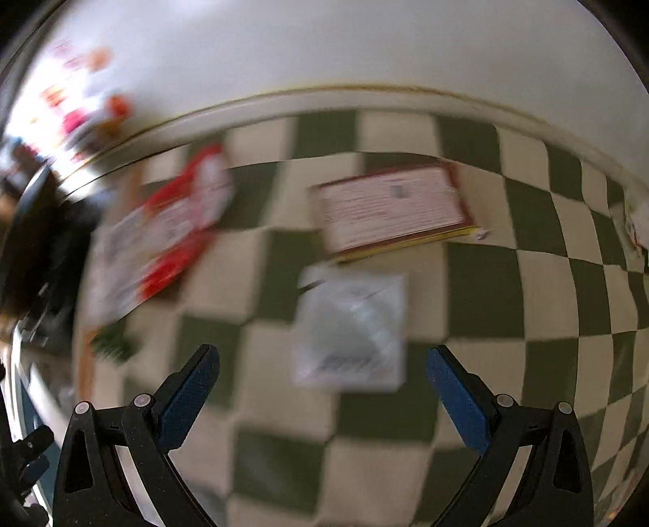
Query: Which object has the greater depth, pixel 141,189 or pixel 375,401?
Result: pixel 141,189
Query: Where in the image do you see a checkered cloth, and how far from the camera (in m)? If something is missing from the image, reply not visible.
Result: 507,308, 0.175m
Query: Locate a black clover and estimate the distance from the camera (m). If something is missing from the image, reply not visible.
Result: not visible
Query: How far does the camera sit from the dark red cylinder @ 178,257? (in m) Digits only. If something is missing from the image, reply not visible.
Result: not visible
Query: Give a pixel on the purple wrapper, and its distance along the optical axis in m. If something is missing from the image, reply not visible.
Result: not visible
